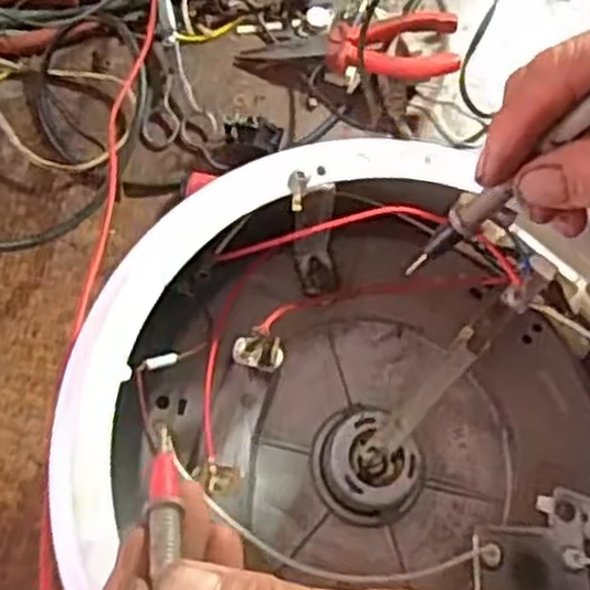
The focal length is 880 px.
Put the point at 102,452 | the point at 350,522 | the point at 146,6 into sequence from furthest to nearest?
the point at 146,6 → the point at 350,522 → the point at 102,452

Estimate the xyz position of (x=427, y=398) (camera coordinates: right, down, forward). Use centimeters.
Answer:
(5.5, 4.2, 38.2)

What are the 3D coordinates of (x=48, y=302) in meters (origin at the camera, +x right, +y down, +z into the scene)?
(-0.150, 0.004, 0.533)

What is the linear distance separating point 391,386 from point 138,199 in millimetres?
224

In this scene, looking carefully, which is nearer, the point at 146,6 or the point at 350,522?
the point at 350,522

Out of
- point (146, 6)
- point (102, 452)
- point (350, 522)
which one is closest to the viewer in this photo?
point (102, 452)

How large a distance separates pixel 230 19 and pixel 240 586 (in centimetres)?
43.1

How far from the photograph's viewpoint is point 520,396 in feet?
1.33

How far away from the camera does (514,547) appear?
1.243 feet

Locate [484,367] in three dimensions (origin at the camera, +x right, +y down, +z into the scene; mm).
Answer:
(85, 31, 408)

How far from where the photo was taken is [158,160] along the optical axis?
1.844ft

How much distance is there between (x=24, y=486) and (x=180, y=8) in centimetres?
32.1

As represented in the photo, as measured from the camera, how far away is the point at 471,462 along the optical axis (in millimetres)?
409

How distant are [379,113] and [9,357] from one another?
284 millimetres

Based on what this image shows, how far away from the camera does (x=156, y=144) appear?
0.56m

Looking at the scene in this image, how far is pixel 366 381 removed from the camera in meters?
0.41

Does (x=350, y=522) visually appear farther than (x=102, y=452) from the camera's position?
Yes

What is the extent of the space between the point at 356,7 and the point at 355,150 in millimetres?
281

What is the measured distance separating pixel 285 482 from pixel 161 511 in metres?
0.13

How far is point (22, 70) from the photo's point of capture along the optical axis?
0.57 meters

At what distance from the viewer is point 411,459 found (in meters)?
0.38

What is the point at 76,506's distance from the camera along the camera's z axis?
1.048 ft
